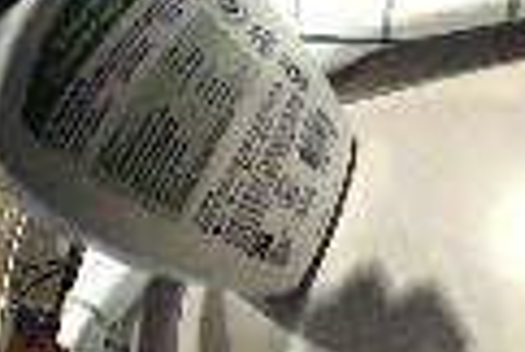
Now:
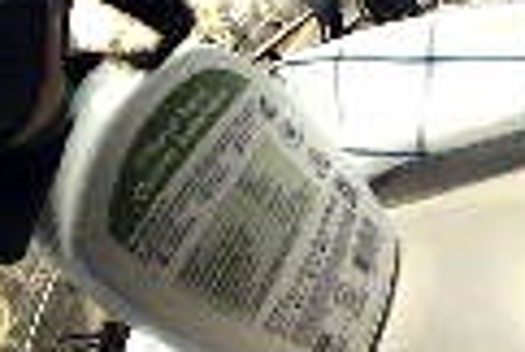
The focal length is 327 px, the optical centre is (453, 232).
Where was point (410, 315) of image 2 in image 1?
[363, 217]
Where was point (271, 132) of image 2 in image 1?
[207, 5]
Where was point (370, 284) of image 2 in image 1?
[319, 180]
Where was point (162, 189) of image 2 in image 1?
[79, 68]
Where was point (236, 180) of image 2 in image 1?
[161, 56]
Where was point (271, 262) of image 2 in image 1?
[199, 150]
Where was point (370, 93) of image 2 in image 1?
out of view
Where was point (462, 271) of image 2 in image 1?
[422, 171]
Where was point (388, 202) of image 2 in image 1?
[346, 96]
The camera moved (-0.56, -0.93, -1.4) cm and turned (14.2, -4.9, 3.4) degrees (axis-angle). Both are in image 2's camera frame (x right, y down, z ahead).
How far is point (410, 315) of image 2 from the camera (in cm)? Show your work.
Match in image 1: (363, 217)
Lens distortion: small
Without the rotation = (363, 217) rotated by (-14.2, 4.9, -3.4) degrees = (393, 303)
Disparity in x = 393 - 410 = -17 px
Pixels from centre = 393 - 453 = -60 px
Depth = (focal length * move right - pixels from centre * move ahead) / disparity = (327 * (-0.56) - (-60) * (-1.4)) / (-17) = (-183.12 - 84) / (-17) = -267.12 / (-17) = 15.7 cm
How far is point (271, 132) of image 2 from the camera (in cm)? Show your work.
Match in image 1: (207, 5)
Lens distortion: too large to triangulate
Depth by eye: about 10.7 cm
